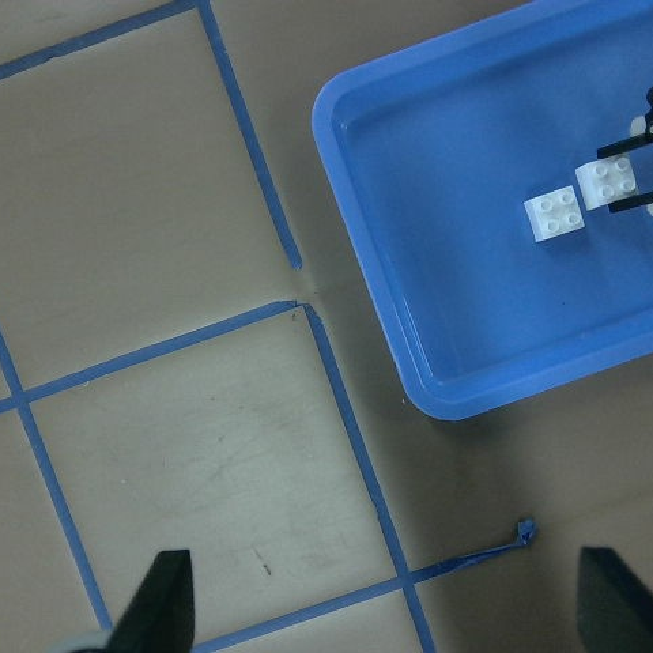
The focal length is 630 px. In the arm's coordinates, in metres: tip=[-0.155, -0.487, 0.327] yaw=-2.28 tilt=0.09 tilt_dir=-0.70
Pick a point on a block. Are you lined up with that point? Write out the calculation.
Block: pixel (555, 211)
Spot straight below the gripper: (359, 392)
Offset right in the picture ≈ 0.146 m
Offset up in the picture ≈ 0.135 m
Picture right, in the arm's axes = (cos(yaw), sin(yaw)) = (cos(-2.28), sin(-2.28)) = (-0.651, -0.759)
Picture up, in the arm's axes = (-sin(yaw), cos(yaw)) = (0.759, -0.651)
Move = offset right × picture right + offset up × picture up = 0.146 × (-0.651, -0.759) + 0.135 × (0.759, -0.651) = (0.007, -0.199) m
New position = tip + move = (-0.155, -0.487) + (0.007, -0.199) = (-0.148, -0.686) m
Distance to move = √(0.007² + (-0.199)²) = 0.199 m
Lined up (within 0.02 m)? 0.199 ≥ 0.02, so no
